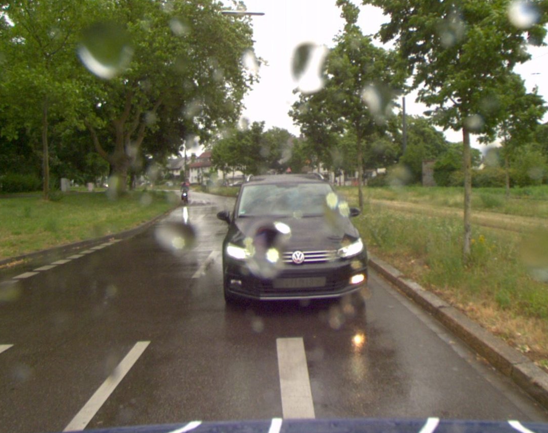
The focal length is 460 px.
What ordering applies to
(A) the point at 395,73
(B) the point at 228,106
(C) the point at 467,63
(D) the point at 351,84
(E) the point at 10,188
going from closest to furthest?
(C) the point at 467,63 < (A) the point at 395,73 < (D) the point at 351,84 < (B) the point at 228,106 < (E) the point at 10,188

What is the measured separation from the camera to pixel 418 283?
21.8 ft

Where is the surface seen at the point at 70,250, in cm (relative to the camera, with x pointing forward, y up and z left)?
(1173, -83, 510)

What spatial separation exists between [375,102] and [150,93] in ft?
65.7

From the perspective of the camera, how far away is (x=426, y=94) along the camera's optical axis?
7396 millimetres

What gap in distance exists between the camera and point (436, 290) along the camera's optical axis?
597 centimetres

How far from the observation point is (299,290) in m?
5.08

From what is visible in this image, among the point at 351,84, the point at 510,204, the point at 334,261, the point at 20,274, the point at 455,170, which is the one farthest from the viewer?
the point at 455,170

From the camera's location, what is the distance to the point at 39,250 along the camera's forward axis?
36.5 ft

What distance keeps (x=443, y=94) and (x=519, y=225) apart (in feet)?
28.2

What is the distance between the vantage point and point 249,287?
5203mm

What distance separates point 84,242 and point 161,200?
20037 millimetres

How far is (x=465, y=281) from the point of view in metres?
6.26

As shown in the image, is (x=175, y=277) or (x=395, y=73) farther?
(x=175, y=277)

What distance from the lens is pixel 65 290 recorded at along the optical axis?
774 cm

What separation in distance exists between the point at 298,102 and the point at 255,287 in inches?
681

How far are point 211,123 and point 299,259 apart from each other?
101 feet

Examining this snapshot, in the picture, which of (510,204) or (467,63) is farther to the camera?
(510,204)

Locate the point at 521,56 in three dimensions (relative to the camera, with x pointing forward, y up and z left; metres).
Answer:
(6.39, 2.27, -3.51)

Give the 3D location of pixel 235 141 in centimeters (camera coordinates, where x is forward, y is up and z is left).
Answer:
(4662, 773, 384)

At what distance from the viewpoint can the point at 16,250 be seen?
1097 cm

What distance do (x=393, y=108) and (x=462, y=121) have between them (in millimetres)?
7810

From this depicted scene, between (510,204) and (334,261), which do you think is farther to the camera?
(510,204)
